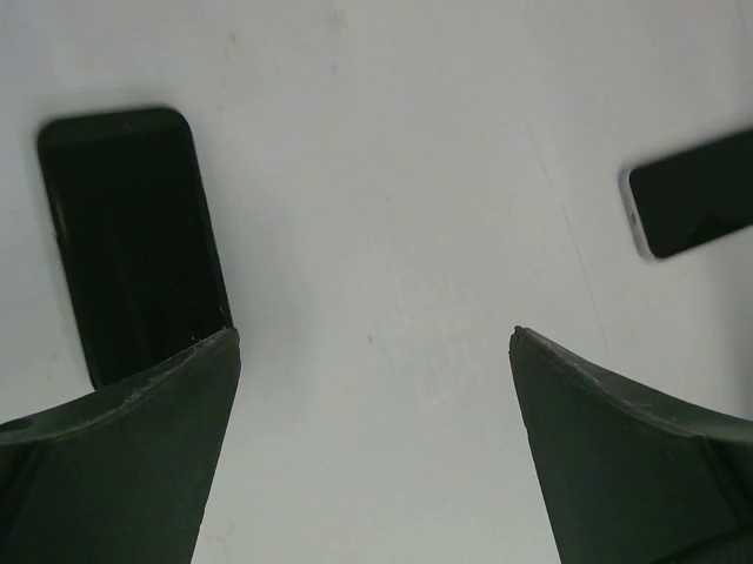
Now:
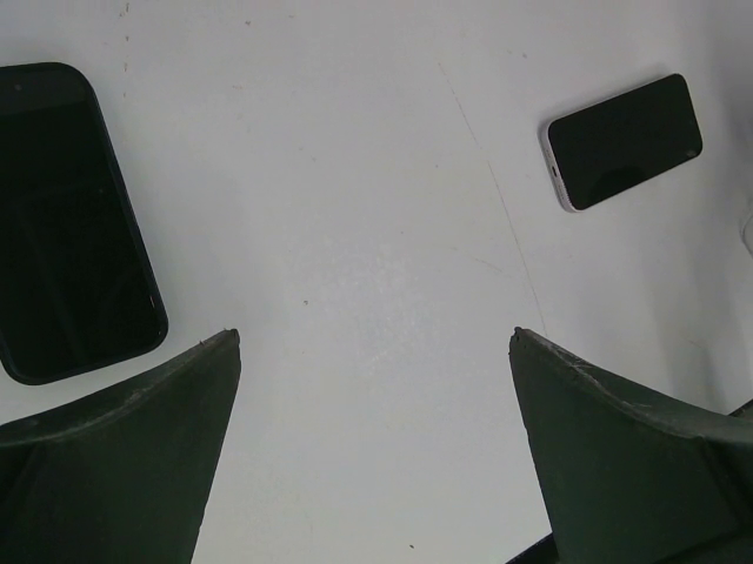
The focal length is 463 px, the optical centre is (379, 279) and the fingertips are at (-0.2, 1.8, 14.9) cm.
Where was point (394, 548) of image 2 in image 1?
out of view
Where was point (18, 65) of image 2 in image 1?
[130, 110]
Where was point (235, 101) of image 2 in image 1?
[315, 142]
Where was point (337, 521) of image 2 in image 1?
out of view
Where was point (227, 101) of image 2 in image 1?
[307, 141]
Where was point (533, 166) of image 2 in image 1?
[611, 212]
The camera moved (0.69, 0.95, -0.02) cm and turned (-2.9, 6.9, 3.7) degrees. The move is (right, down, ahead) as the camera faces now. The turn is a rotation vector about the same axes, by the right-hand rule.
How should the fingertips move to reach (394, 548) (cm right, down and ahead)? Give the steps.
Match in image 1: out of view, so can't triangulate
Depth ≈ 30.1 cm
Right of the camera ≈ 1.0 cm
Down from the camera ≈ 17.8 cm
From the fingertips = (right, down, depth) - fingertips = (1.0, 17.8, 30.1) - (-0.2, 1.8, 14.9) = (1.2, 16.0, 15.2) cm
Would the fingertips close on that exact spot? no
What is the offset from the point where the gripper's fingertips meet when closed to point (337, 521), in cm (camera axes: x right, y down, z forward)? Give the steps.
Match in image 1: out of view, so can't triangulate
Depth ≈ 28.8 cm
Right of the camera ≈ -2.7 cm
Down from the camera ≈ 15.3 cm
From the fingertips = (right, down, depth) - fingertips = (-2.7, 15.3, 28.8) - (-0.2, 1.8, 14.9) = (-2.5, 13.5, 13.9) cm
Would the fingertips close on that exact spot? no
